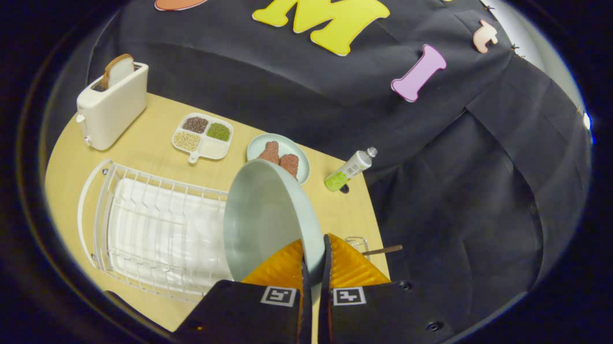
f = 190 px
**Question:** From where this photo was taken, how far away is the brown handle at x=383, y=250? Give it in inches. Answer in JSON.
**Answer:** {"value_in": 14.6}

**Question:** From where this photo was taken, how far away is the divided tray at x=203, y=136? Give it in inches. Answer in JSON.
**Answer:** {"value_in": 19.1}

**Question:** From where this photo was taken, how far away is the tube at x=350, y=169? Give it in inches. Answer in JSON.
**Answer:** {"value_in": 21.5}

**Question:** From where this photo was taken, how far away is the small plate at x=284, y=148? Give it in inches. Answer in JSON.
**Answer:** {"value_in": 25.1}

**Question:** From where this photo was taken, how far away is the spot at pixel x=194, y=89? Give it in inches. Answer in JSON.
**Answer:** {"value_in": 19.6}

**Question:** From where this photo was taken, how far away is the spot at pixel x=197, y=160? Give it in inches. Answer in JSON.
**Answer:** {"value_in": 17.5}

